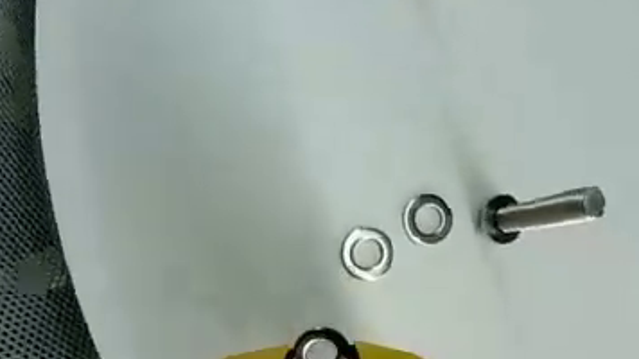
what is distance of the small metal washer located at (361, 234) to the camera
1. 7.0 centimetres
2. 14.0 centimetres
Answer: 2
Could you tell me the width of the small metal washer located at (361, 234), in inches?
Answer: 0.7 inches.
